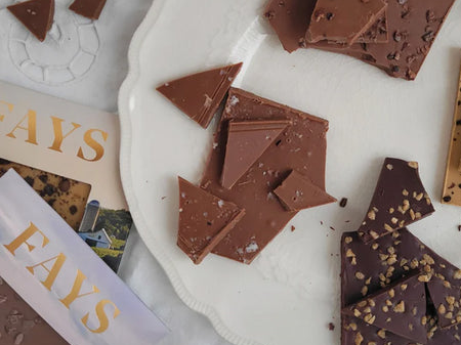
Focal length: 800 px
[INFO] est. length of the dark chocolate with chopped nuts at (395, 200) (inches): 2
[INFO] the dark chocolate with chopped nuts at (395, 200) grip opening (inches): 1
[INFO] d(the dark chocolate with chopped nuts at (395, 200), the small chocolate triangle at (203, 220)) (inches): 4
